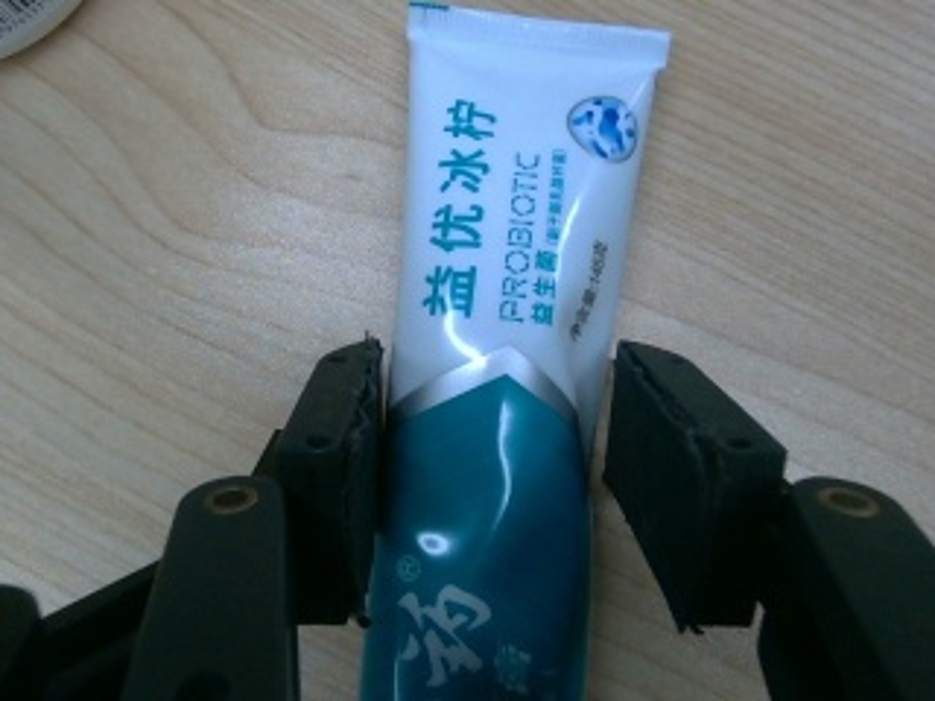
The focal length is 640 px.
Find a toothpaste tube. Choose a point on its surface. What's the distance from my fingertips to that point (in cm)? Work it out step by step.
Where the fingertips would meet: pixel (493, 387), depth ~ 11.2 cm
Toothpaste tube: pixel (533, 89), depth ~ 10.6 cm
Ahead = object depth - fingertip depth = 10.6 - 11.2 = -0.6 cm
Right of the fingertips ~ 0.6 cm
Down from the fingertips ~ -5.0 cm
Straight-line distance = sqrt(ahead**2 + right**2 + down**2) = sqrt((-0.6)**2 + 0.6**2 + (-5.0)**2) = 5.1 cm
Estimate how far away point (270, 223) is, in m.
0.12
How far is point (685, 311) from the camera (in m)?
0.11
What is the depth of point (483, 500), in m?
0.09
